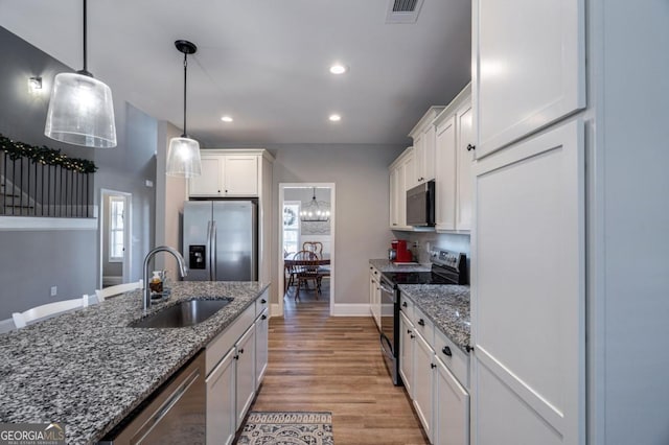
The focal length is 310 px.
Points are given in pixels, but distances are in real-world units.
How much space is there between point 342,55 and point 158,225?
9.72 feet

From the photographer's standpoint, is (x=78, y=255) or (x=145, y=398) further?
(x=78, y=255)

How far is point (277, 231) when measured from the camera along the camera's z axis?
4.82 metres

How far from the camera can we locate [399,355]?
2.63 metres

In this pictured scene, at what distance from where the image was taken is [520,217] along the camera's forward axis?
2.99ft

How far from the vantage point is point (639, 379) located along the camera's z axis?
26.3 inches

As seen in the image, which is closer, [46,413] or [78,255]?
[46,413]

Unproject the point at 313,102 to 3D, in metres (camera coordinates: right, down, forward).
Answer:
(-0.22, -1.25, 3.19)

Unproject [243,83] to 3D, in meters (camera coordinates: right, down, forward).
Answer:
(-0.83, -1.26, 2.76)

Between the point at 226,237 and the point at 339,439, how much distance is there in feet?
8.68

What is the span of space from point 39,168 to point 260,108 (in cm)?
366

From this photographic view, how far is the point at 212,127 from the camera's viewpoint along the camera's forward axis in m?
4.08

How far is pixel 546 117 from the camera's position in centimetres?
79

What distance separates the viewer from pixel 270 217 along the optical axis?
4.70 meters

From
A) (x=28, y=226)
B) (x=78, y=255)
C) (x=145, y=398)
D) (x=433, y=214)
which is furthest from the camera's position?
(x=78, y=255)

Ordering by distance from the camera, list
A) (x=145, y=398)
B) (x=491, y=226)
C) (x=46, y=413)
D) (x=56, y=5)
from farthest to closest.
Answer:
1. (x=56, y=5)
2. (x=491, y=226)
3. (x=145, y=398)
4. (x=46, y=413)

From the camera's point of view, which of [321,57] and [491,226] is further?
[321,57]

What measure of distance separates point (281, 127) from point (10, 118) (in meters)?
3.55

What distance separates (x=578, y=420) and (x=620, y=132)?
2.12ft

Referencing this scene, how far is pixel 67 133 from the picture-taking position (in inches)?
52.9

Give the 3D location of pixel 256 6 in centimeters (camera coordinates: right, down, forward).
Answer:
(-46, -127, 180)

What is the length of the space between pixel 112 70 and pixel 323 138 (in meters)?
2.60

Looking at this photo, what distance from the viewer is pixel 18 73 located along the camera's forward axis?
13.6 feet
